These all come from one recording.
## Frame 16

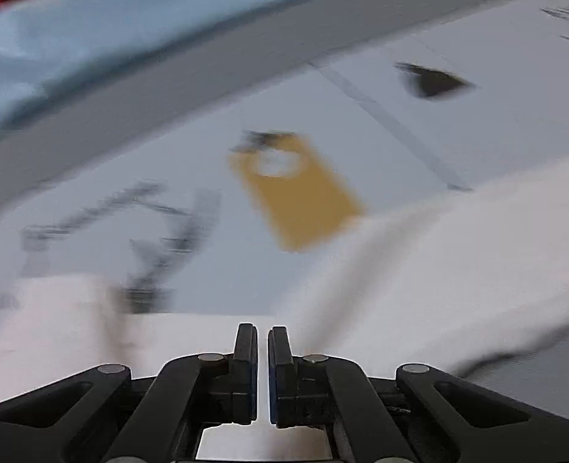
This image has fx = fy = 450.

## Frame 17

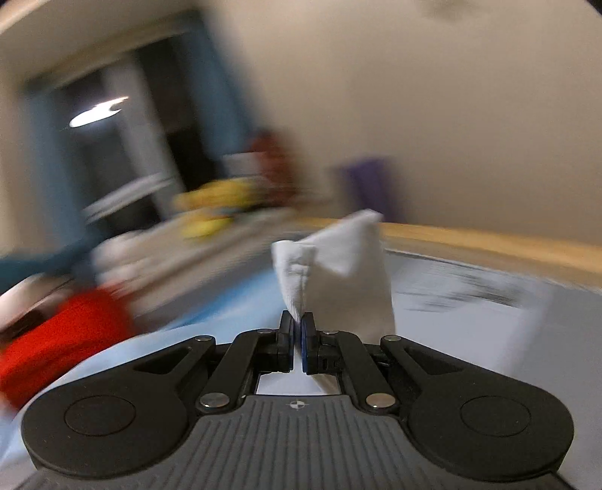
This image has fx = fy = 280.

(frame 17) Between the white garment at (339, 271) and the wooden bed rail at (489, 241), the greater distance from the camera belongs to the wooden bed rail.
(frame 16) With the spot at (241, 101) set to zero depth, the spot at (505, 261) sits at -15.1cm.
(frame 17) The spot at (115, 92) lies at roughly 161.5cm from the camera.
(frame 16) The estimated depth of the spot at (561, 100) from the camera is 34.0cm.
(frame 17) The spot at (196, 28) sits 154.1cm from the camera.
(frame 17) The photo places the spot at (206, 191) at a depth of 135.3cm.
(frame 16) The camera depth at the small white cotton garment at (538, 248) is 25.8cm.
